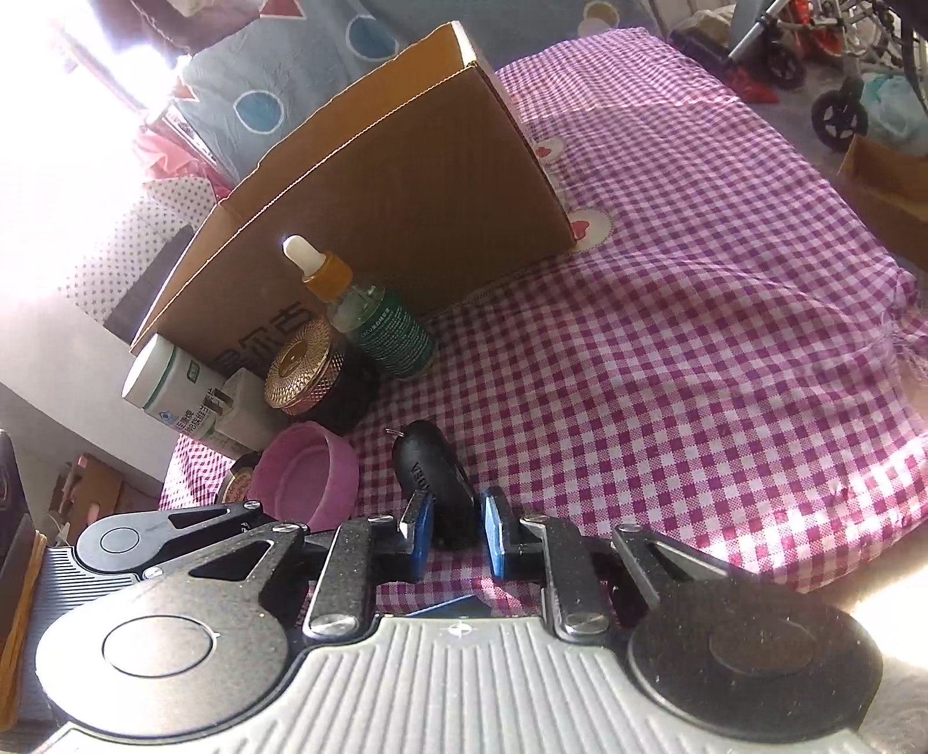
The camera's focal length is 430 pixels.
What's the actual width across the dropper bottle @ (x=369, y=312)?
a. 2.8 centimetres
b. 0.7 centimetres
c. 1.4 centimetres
a.
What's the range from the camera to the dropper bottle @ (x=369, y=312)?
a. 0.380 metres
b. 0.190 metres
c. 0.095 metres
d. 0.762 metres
b.
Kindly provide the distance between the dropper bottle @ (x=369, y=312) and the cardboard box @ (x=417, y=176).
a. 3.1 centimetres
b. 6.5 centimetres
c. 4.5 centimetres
b.
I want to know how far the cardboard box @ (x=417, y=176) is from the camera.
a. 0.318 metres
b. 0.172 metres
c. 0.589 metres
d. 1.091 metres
b.
